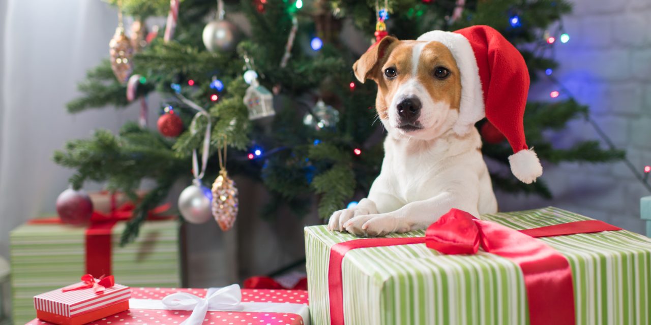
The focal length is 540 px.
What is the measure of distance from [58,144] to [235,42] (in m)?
0.83

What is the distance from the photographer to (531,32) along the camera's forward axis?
1.48 meters

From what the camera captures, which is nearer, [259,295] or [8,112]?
[259,295]

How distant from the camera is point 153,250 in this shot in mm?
1482

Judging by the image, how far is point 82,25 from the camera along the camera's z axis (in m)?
1.79

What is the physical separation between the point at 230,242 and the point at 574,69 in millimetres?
1293

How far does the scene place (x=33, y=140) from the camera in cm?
177

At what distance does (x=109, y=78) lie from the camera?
63.9 inches

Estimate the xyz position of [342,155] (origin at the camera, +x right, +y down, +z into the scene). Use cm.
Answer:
(4, -2, 121)

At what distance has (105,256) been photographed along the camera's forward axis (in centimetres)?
145

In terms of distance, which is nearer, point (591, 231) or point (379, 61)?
point (591, 231)

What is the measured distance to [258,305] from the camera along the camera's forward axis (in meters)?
0.95

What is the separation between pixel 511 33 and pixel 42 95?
148cm

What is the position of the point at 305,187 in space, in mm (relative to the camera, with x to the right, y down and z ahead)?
(-53, 65, 1400)

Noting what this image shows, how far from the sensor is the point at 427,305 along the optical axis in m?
0.63

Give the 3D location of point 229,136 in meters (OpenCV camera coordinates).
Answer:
(-0.21, -0.06, 1.16)

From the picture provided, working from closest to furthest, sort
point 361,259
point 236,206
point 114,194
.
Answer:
point 361,259, point 236,206, point 114,194

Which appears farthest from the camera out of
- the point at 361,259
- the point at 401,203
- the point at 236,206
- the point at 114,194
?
the point at 114,194

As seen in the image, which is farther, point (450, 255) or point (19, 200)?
point (19, 200)

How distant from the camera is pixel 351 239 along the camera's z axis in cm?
79

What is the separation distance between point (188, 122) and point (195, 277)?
613 mm

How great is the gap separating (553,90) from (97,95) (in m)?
1.43

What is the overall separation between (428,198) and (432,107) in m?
0.15
